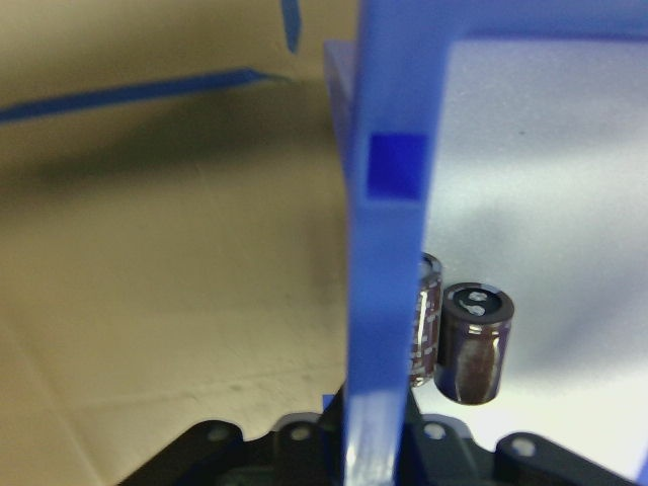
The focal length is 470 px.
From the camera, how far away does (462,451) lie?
10.1 centimetres

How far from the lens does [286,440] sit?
106mm

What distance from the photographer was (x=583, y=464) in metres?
0.097

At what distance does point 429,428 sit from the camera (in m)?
0.113

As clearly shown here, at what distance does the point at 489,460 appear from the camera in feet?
0.328

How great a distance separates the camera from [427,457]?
10.1 cm

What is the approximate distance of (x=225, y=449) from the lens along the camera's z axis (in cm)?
10.2

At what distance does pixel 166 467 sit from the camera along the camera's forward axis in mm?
97

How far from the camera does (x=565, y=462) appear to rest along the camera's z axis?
0.097 m
